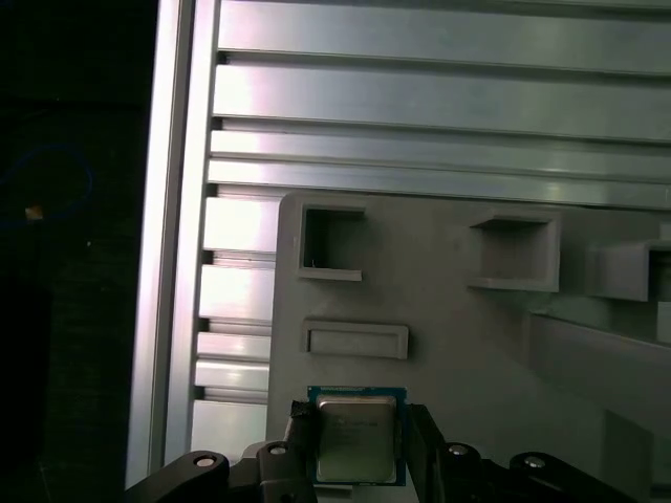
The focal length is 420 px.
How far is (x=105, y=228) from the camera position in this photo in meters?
1.11

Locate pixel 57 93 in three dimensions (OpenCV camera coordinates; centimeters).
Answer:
(-76.5, -44.7, 112.5)

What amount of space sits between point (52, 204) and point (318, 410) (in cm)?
124.8

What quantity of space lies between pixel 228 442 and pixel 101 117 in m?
1.16

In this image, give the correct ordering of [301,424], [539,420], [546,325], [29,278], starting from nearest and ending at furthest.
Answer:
1. [301,424]
2. [546,325]
3. [539,420]
4. [29,278]

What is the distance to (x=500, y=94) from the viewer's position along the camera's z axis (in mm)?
243

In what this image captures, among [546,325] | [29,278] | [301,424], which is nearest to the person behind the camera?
[301,424]

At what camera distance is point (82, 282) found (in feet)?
3.63

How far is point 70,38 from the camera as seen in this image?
3.704ft

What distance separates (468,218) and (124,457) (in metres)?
1.09

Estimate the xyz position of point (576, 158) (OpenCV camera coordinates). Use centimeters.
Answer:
(14.1, -5.8, 24.2)

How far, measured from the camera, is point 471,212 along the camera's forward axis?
0.24 meters

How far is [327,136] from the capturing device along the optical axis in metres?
0.24

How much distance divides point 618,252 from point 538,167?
0.212 ft

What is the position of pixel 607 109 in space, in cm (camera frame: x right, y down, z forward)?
(16.0, -8.7, 24.2)

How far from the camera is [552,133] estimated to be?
24.2cm

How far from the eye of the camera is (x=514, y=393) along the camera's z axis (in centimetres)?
23.3

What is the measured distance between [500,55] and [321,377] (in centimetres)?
21.6

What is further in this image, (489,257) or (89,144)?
(89,144)

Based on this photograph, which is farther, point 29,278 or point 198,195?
point 29,278

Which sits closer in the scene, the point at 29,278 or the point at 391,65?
the point at 391,65

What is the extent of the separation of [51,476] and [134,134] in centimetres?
93.9

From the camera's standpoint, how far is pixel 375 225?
0.774 ft
